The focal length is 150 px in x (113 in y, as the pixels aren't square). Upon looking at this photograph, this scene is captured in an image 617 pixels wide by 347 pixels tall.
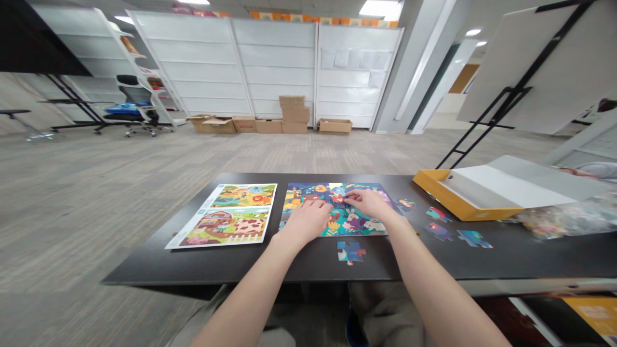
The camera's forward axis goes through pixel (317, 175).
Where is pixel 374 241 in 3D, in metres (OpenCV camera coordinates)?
(0.121, 0.186, 0.319)

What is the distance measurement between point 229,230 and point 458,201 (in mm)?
565

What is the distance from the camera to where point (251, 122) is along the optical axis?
2575mm

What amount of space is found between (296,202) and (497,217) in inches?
20.34

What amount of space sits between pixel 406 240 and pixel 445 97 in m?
3.493

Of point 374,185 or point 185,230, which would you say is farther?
point 374,185

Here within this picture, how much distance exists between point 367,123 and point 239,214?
3.177 metres

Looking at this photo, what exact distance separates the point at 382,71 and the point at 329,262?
3.134m

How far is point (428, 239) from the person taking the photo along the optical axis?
1.093ft

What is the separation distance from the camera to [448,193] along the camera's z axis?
413 millimetres

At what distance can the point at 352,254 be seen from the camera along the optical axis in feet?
0.958

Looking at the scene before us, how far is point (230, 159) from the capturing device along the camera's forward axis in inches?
69.60

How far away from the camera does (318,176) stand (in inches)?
60.05

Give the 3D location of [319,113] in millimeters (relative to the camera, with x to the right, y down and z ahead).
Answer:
(33, -1488, 2688)

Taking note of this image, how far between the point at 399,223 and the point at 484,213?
25.0 centimetres

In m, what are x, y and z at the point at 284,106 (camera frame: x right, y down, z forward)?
(-0.516, -1.405, 2.274)

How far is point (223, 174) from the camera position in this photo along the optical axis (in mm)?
1512

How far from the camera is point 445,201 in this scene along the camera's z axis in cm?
42.1

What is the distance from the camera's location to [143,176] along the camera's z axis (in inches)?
58.06
